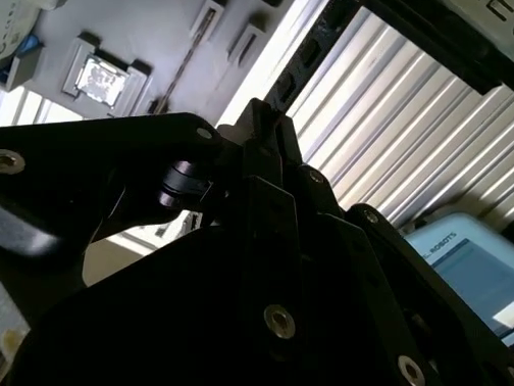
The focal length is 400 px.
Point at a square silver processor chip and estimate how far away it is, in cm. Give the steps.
Pixel: (102, 82)
Endpoints: (80, 71), (121, 91)
Apparent size = sqrt((121 - 80)^2 + (91 - 71)^2) = 46 px
True size ≈ 3.6 cm
Distance = focal length * true size / apparent size = 400 * 3.6 / 46 = 31.3 cm
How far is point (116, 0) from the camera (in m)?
0.318
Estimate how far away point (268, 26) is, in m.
0.327
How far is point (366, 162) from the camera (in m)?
0.395
